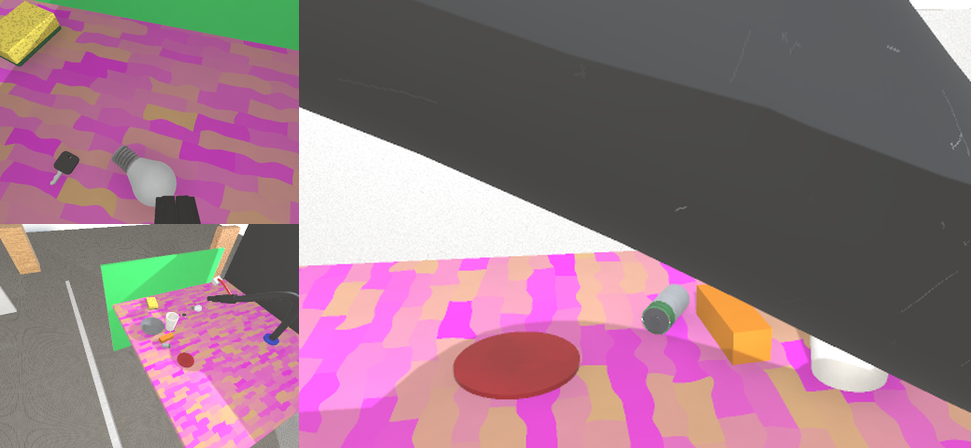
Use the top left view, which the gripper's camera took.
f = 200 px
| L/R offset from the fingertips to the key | Left 5.2 inches. |
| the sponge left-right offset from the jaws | Left 9.0 inches. |
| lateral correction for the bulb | Left. |
